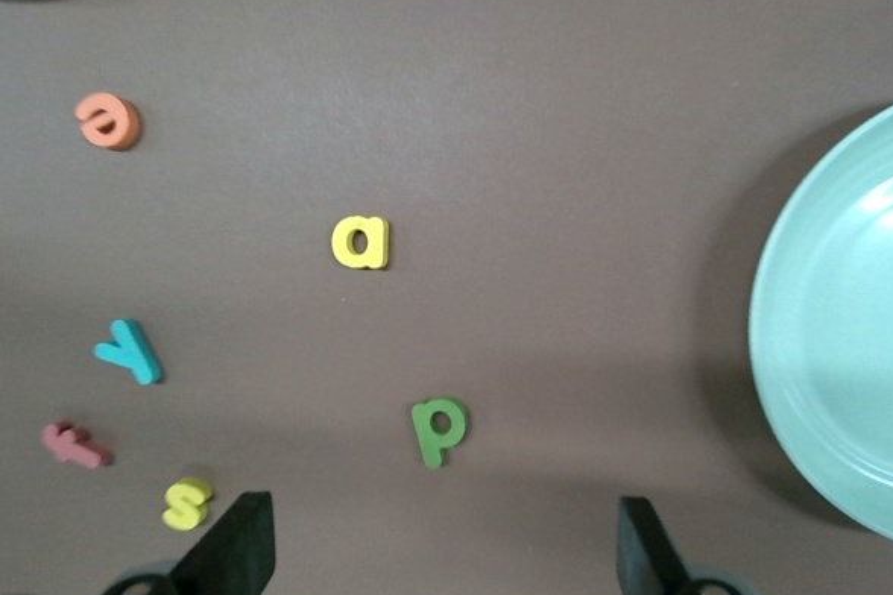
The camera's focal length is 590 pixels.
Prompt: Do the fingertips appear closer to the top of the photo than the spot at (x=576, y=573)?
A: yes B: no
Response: A

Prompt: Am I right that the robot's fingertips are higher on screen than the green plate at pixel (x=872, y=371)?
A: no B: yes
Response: A

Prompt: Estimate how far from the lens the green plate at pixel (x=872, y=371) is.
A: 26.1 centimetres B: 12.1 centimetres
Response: A

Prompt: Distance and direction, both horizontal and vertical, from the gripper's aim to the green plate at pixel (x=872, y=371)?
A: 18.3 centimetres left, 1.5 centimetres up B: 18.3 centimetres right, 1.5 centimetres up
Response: B

